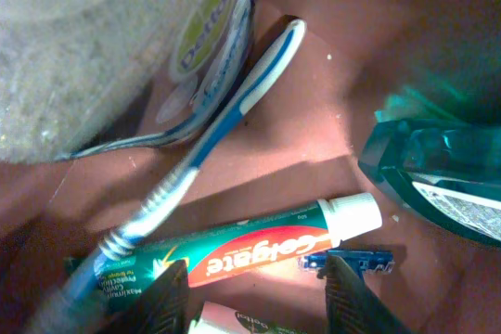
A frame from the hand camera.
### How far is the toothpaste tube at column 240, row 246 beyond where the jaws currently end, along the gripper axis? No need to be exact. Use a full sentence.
The forward distance from the fingertips along the gripper's pointing direction to the toothpaste tube at column 240, row 246 is 3 cm.

